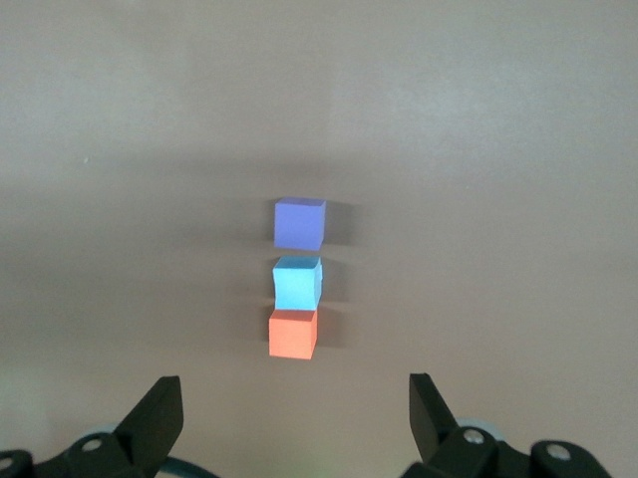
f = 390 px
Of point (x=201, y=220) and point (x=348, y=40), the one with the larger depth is point (x=201, y=220).
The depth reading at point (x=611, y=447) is 61 centimetres.
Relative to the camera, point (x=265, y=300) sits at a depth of 62 centimetres.
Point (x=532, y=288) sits 56 centimetres from the camera.
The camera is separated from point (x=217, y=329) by 65 centimetres.
